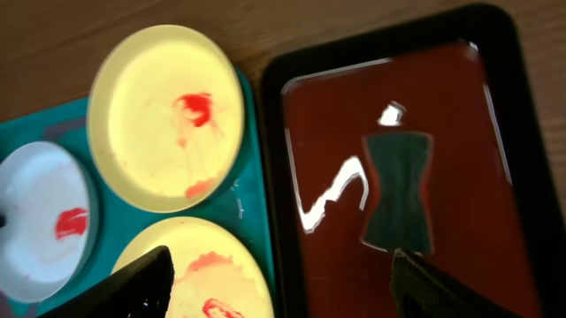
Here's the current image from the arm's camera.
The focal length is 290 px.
Question: If the image were rotated 180 degrees, which side would the plate located at (165, 115) be on, left or right?
Answer: Right

Question: From which side should air be blown at the plate located at (165, 115) to move it away from the photo's middle, left or right?
Answer: Right

